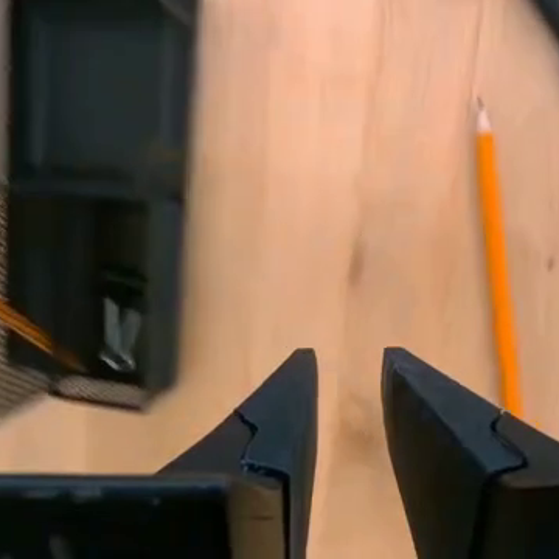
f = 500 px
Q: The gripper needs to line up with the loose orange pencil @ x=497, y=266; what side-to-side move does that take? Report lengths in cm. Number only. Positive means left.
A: -8.4
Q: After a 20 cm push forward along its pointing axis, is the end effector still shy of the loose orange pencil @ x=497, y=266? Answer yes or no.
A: no
